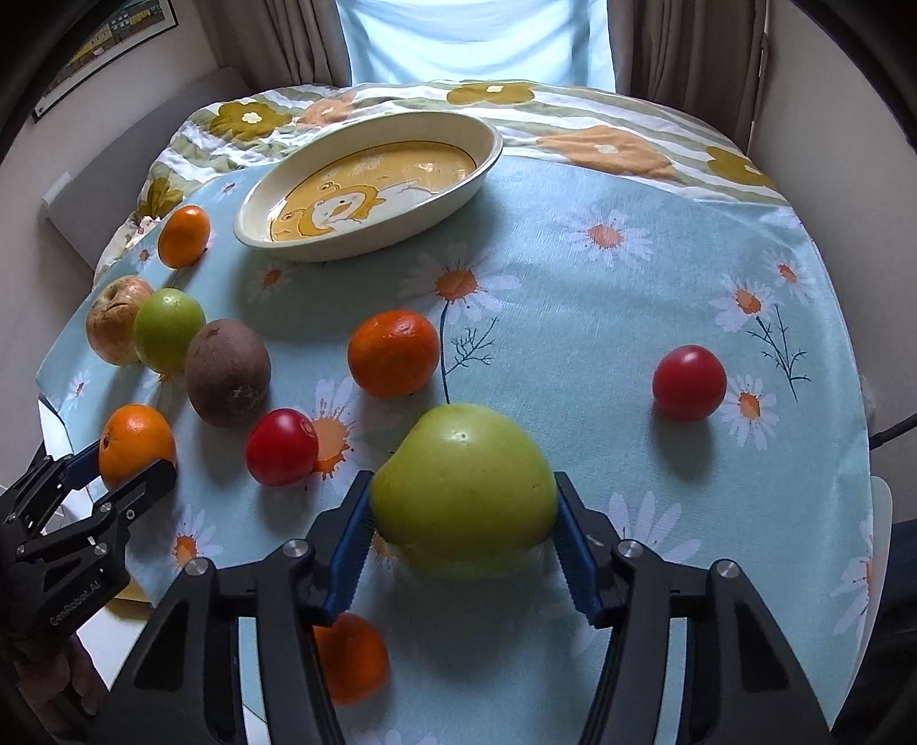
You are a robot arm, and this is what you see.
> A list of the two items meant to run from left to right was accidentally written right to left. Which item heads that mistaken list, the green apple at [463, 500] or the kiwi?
The green apple
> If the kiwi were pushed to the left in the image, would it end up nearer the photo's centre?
No
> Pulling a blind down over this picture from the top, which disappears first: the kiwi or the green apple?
The kiwi
